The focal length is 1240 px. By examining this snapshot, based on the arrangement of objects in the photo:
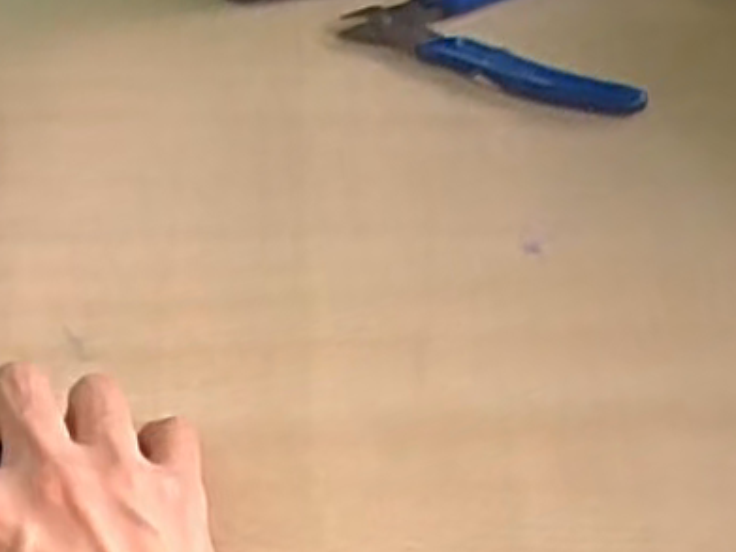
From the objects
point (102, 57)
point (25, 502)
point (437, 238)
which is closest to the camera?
point (25, 502)

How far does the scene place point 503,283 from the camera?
47.8 centimetres

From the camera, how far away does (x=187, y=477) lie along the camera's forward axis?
1.253 ft

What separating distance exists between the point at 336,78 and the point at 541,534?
0.697 feet

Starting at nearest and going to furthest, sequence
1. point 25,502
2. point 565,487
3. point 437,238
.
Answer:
point 25,502
point 565,487
point 437,238

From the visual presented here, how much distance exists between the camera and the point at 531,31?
53.8 cm

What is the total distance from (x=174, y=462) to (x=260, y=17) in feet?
0.785

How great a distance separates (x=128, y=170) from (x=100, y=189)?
15mm

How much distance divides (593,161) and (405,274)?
0.098 m

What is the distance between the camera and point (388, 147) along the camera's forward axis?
1.663ft

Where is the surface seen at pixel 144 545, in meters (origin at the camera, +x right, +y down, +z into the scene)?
(-0.065, 0.078, 0.357)

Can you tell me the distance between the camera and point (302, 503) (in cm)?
43.0

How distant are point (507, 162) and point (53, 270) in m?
0.185

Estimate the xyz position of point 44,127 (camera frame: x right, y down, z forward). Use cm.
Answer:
(-13.4, -6.1, 51.0)

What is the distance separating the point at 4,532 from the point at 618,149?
297 mm

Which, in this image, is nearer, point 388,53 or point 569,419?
point 569,419

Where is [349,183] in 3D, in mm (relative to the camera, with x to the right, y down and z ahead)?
(-8, -37, 499)

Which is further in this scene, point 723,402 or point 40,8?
point 40,8

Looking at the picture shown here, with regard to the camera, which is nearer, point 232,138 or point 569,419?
point 569,419

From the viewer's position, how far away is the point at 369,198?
496mm

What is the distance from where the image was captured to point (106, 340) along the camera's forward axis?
458 millimetres

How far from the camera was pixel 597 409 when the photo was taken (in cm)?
45.5

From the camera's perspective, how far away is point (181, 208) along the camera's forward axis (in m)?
0.495
